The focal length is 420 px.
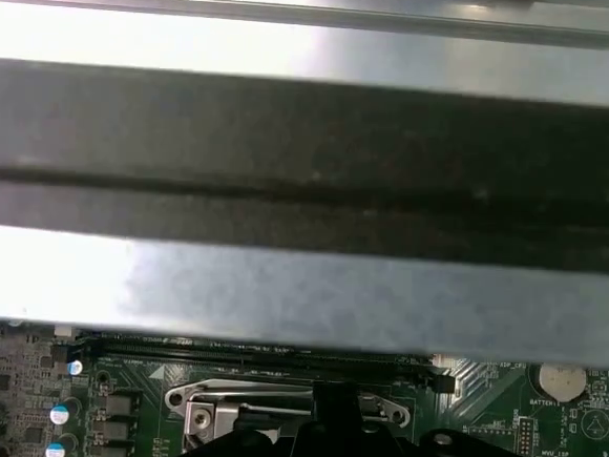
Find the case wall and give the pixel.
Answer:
(312,288)

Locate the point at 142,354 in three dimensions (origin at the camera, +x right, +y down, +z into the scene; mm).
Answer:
(-68, 53, 174)

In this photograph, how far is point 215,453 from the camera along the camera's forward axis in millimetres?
93

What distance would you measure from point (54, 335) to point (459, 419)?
17.6 cm

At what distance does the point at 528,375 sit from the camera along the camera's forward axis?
0.570 ft

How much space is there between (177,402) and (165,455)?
22 mm

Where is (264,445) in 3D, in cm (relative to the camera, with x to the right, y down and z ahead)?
(-1.0, 5.4, 10.1)

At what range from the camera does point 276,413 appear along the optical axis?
169 mm

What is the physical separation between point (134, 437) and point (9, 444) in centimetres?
5.3

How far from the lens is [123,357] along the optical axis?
6.86 inches

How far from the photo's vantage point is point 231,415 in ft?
0.545

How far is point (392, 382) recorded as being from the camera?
170 millimetres

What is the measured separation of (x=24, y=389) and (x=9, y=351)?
0.057 ft

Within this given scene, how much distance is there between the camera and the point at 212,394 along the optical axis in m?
0.170

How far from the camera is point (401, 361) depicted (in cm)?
17.2
